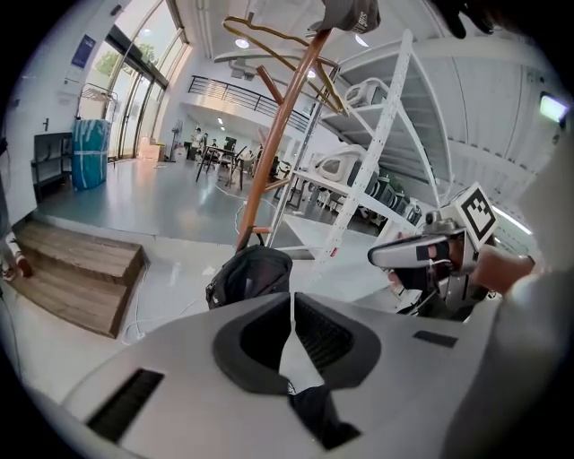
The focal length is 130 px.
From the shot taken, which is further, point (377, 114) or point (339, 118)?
point (339, 118)

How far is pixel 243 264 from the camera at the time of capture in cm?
35.3

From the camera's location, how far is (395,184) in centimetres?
82.8

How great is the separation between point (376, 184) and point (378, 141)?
46.5 cm

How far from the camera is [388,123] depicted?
370mm

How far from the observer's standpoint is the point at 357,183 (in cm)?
46.9

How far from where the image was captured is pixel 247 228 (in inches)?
13.86

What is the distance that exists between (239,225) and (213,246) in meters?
0.454

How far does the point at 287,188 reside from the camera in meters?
0.977

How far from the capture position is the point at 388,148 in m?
0.745

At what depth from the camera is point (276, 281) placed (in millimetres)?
391

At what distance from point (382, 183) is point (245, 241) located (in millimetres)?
916

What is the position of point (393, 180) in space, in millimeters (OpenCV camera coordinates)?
(740, -337, 793)

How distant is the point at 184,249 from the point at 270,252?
0.957m

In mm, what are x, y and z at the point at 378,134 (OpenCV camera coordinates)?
(332, -349, 392)

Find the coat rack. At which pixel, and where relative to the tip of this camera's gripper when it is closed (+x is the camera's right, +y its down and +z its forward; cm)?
[285, 117], offset (-1.5, -30.4, 14.7)
